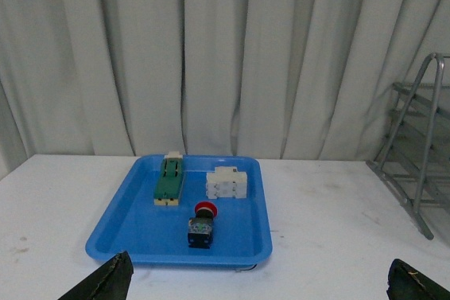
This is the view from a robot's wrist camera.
distance from fingertips to the blue tray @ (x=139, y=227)? Round it.
~45 cm

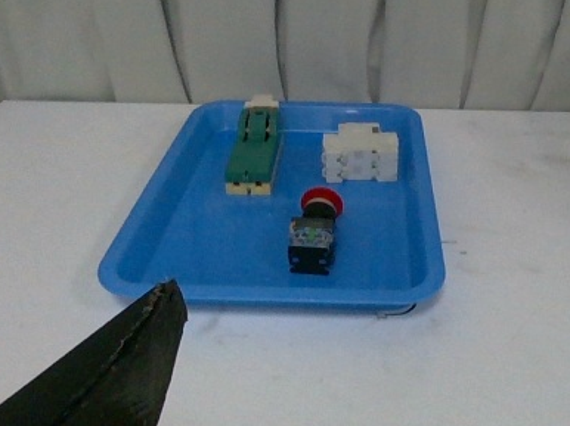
distance from fingertips to the blue tray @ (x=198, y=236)? Round it.
~45 cm

